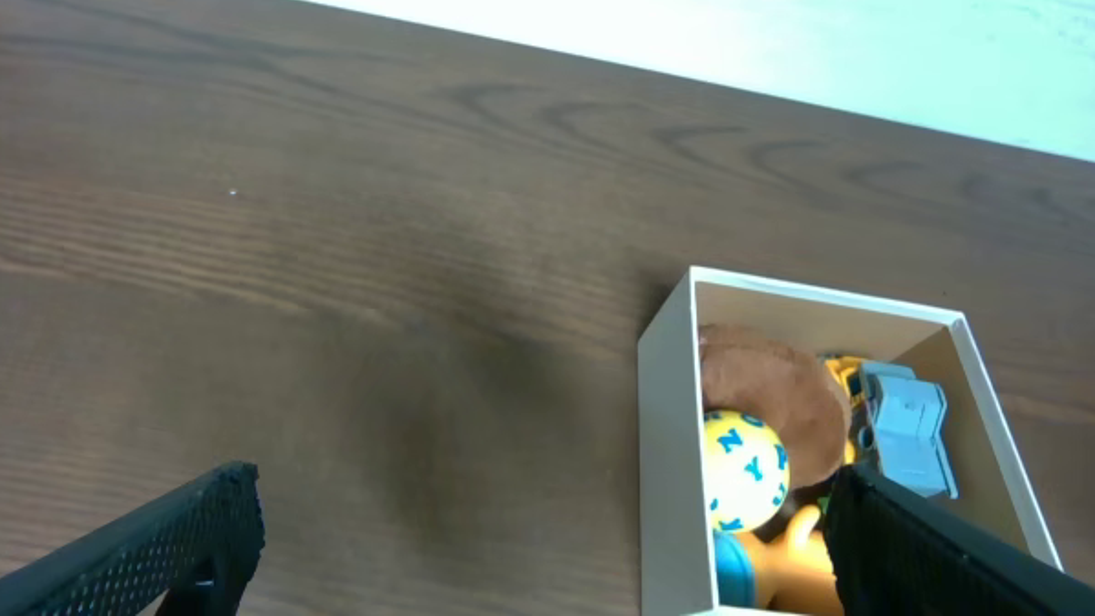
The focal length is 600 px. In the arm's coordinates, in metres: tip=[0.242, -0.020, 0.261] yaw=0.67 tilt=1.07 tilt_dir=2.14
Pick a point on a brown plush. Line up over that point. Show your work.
Brown plush: pixel (765, 379)
Going straight down, the gripper lands: below the image
Offset right in the image ≈ 0.172 m
Offset up in the image ≈ 0.127 m
Image right, in the arm's axes = (cos(yaw), sin(yaw)) = (cos(0.67), sin(0.67)) = (0.784, 0.621)
Image up, in the arm's axes = (-sin(yaw), cos(yaw)) = (-0.621, 0.784)
Move = offset right × image right + offset up × image up = 0.172 × (0.784, 0.621) + 0.127 × (-0.621, 0.784) = (0.056, 0.206) m
Goal = tip + move = (0.242, -0.020) + (0.056, 0.206) = (0.298, 0.186) m
Distance to move = √(0.056² + 0.206²) = 0.213 m
Lined up before moving (within 0.02 m)? 0.213 ≥ 0.02, so no
